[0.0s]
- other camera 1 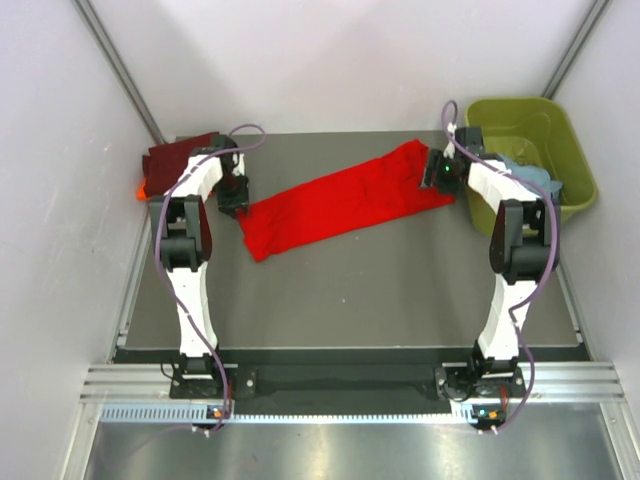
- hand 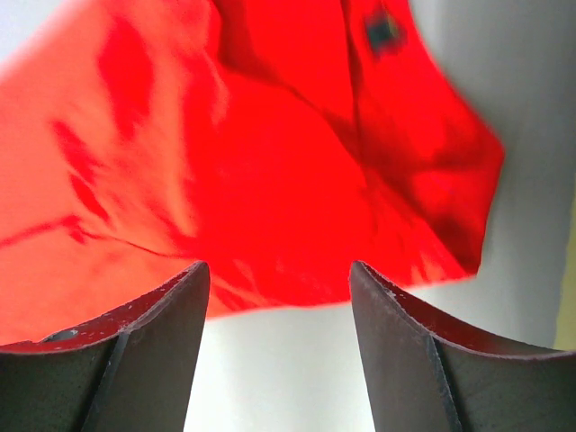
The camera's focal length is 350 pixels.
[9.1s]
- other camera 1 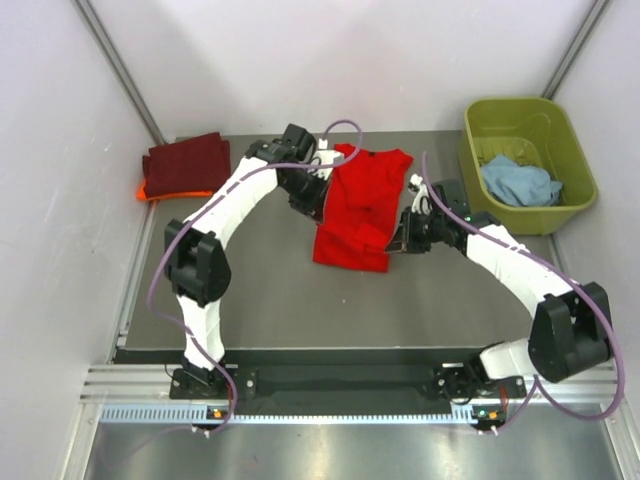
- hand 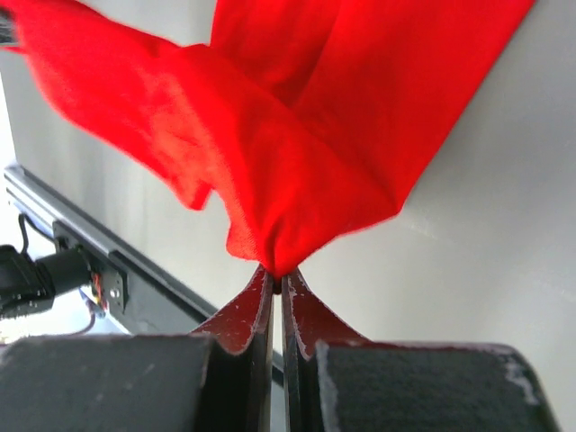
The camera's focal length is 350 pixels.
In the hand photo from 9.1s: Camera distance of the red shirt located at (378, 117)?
~0.223 metres.
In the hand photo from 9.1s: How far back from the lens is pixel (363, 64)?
~0.217 metres.
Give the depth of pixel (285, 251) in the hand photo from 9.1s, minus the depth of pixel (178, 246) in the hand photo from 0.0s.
-0.117 metres.
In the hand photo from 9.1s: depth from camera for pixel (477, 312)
~0.227 metres.
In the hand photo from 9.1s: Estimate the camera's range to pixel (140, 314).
~0.491 metres.
